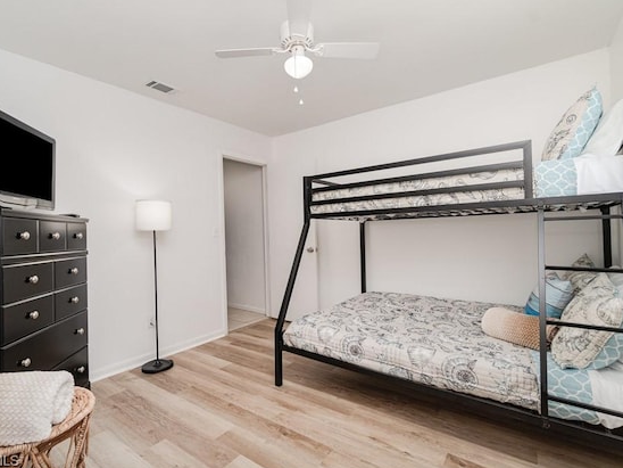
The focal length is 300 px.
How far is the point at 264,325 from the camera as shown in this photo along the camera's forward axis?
3.97 m

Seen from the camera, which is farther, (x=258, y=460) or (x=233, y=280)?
(x=233, y=280)

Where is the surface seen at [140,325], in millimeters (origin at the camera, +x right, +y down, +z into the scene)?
(-1619, 858, 2841)

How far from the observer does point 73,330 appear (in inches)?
80.1

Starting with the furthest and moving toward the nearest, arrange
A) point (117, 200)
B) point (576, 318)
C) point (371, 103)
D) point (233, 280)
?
point (233, 280) → point (371, 103) → point (117, 200) → point (576, 318)

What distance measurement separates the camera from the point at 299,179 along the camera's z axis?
159 inches

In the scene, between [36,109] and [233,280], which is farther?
[233,280]

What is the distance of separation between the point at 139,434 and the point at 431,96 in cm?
366

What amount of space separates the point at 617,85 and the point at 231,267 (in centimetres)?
465

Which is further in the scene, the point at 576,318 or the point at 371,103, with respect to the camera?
the point at 371,103

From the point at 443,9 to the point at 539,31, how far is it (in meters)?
0.80

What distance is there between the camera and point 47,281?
5.88ft

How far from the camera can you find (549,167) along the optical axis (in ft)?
5.47

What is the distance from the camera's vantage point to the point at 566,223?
254 cm

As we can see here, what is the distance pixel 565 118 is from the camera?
1848mm

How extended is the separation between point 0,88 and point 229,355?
2.74 metres

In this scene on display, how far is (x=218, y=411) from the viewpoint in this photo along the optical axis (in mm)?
2031

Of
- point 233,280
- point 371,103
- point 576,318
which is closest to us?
point 576,318

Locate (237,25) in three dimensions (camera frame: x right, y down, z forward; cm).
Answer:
(-48, -133, 193)

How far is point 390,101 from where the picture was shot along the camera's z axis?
324cm

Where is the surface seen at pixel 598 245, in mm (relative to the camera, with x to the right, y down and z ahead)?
(2253, 90, 2454)

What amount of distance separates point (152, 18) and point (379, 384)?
2.98 meters

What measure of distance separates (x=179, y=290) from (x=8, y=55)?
228 cm
